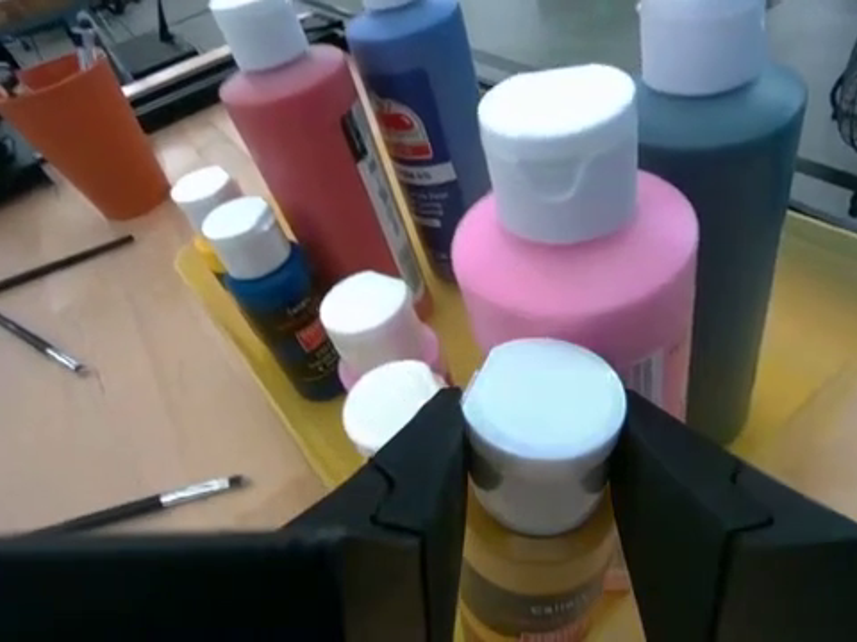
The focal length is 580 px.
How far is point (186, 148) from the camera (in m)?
0.53
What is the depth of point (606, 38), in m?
2.62
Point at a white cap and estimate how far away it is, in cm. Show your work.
Position in the image: (557, 113)
Opposite edges: (552, 69), (576, 240)
Apparent span = sqrt((576 - 552)**2 + (240 - 69)**2) = 173 px
Real span ~ 3.0 cm
Distance = focal length * real span / apparent span = 580 * 3.0 / 173 = 10.1 cm
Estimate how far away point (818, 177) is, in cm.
163.0
